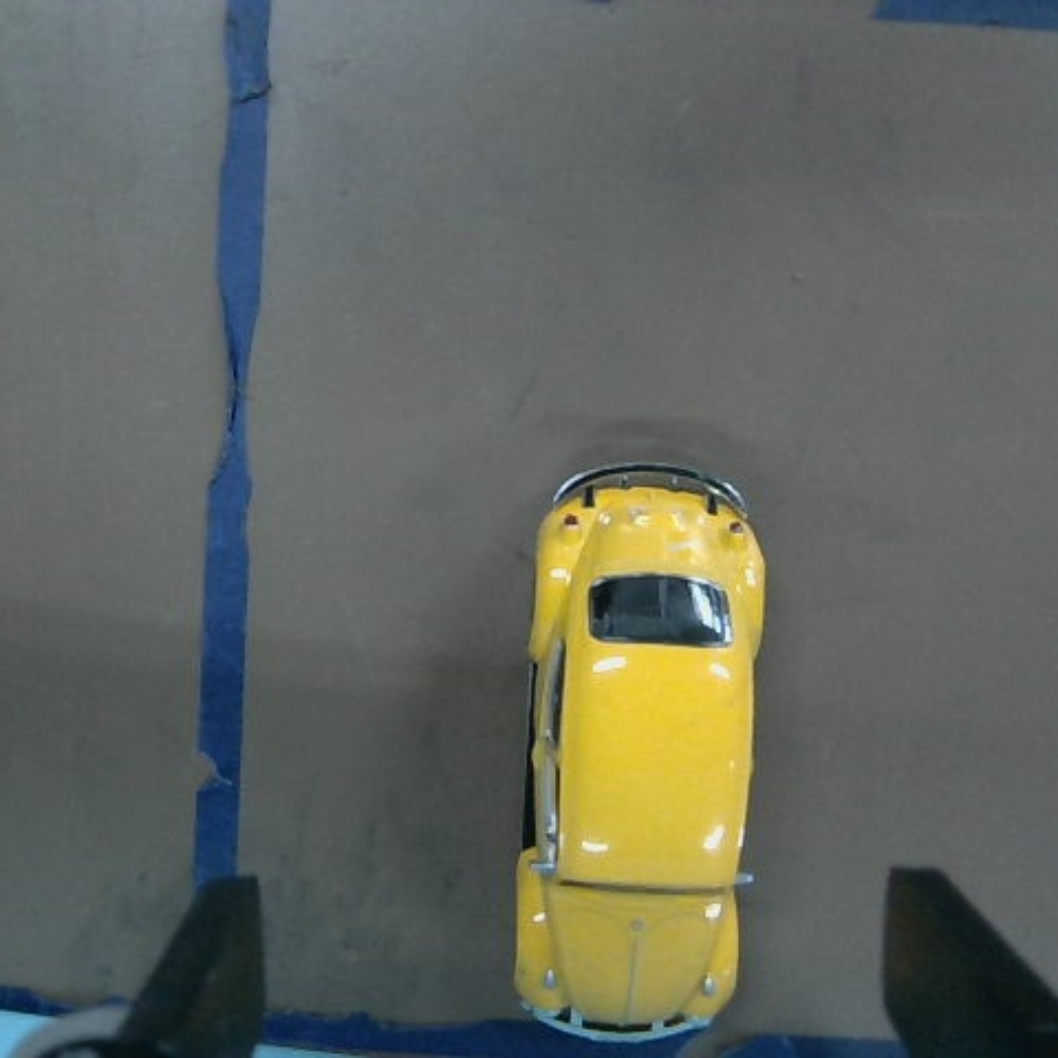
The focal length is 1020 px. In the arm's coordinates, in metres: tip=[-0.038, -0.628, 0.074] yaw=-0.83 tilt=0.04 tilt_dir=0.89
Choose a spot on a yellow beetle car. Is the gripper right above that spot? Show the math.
Yellow beetle car: at (651, 567)
Going straight down, the gripper lands at: (557, 831)
Offset right in the picture ≈ 0.020 m
Offset up in the picture ≈ 0.049 m
Picture right, in the arm's axes = (cos(yaw), sin(yaw)) = (cos(-0.83), sin(-0.83)) = (0.675, -0.738)
Picture up, in the arm's axes = (-sin(yaw), cos(yaw)) = (0.738, 0.675)
Move = offset right * picture right + offset up * picture up = 0.020 * (0.675, -0.738) + 0.049 * (0.738, 0.675) = (0.050, 0.018) m
New position = tip + move = (-0.038, -0.628) + (0.050, 0.018) = (0.012, -0.610) m
Distance to move = sqrt(0.050^2 + 0.018^2) = 0.053 m
Lined up (within 0.02 m)? 0.053 >= 0.02, so no
